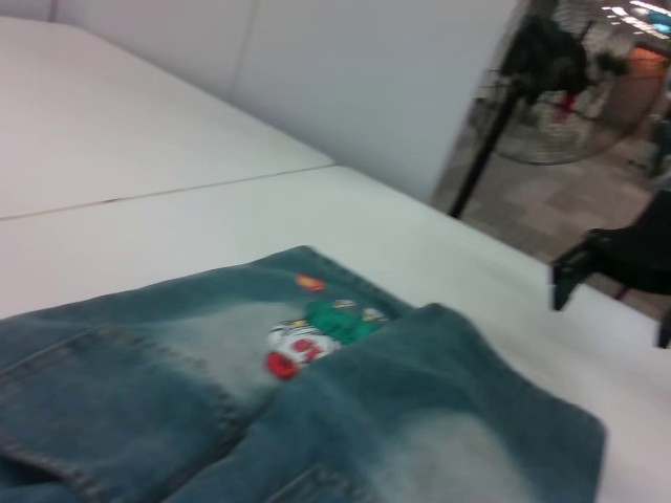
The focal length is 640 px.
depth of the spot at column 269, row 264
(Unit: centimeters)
57.1

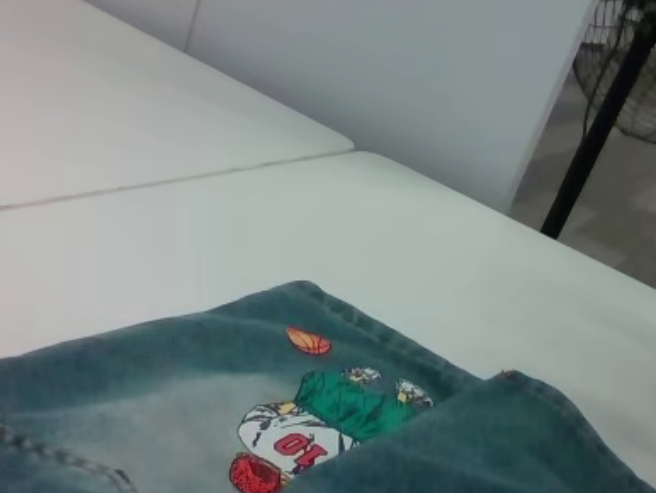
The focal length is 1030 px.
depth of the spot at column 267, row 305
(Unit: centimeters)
58.2

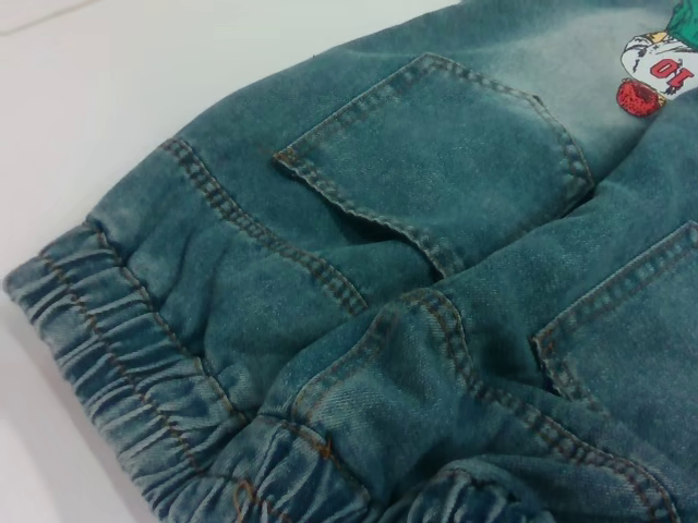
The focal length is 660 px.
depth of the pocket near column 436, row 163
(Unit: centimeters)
32.2

